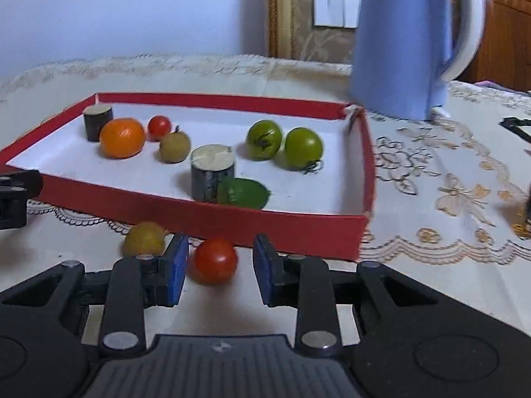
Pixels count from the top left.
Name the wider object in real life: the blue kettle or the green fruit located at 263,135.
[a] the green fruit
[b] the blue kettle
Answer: [b]
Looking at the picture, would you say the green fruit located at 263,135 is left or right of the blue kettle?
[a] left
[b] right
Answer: [a]
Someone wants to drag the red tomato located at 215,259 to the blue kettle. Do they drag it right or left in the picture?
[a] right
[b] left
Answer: [a]
